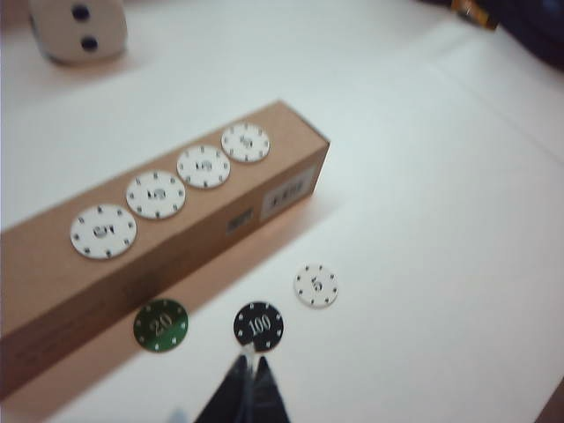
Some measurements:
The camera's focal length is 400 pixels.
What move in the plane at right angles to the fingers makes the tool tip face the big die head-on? 20.2 centimetres to the left, 4.4 centimetres up.
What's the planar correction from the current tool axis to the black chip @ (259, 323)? 1.6 centimetres to the left, 14.6 centimetres down.
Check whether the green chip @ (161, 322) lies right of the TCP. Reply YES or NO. NO.
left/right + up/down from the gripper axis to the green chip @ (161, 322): 8.7 centimetres to the left, 13.5 centimetres down.
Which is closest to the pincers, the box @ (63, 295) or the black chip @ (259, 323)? The box.
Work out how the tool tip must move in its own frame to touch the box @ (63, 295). 12.1 centimetres to the left, 7.5 centimetres down, 11.3 centimetres forward.
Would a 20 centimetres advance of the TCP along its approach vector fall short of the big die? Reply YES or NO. YES.
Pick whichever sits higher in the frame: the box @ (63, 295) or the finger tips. The box @ (63, 295).
